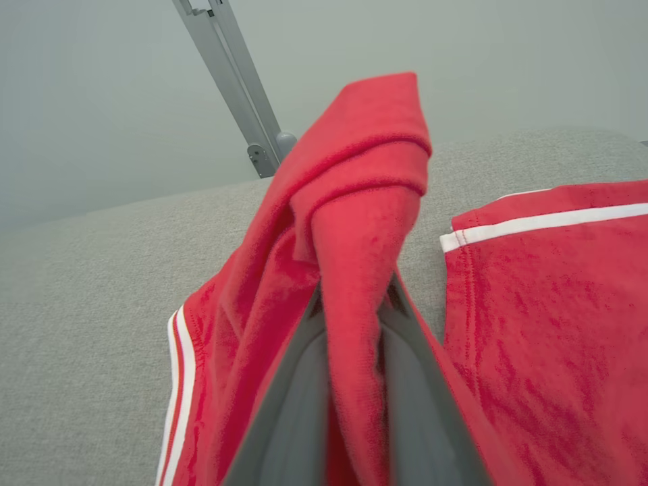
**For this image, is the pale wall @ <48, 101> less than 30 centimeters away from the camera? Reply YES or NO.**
NO

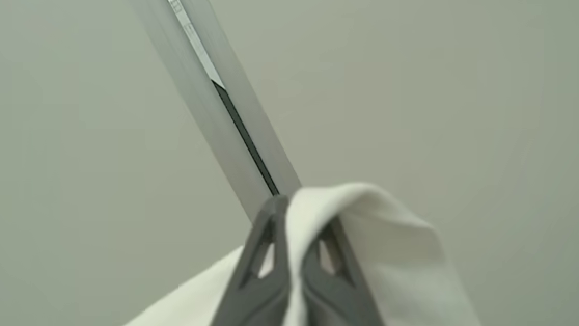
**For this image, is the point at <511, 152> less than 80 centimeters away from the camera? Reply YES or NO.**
YES

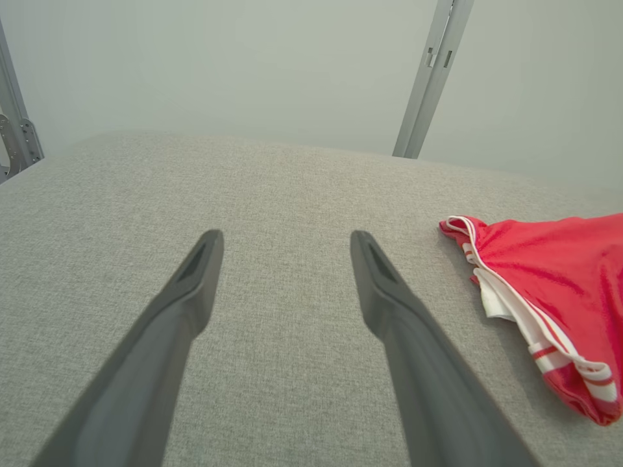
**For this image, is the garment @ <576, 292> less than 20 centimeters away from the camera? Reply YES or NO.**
NO

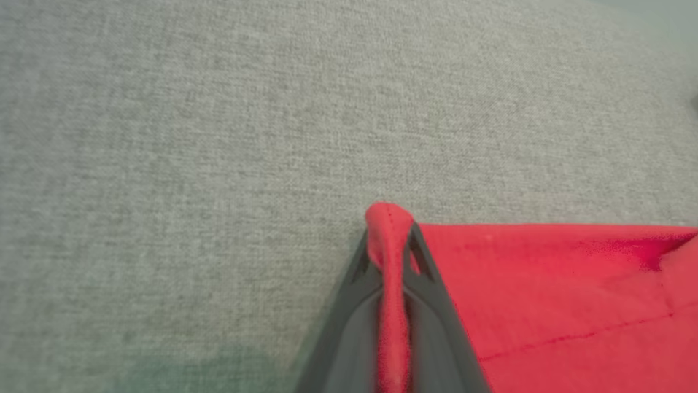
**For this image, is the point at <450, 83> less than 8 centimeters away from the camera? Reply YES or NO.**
NO

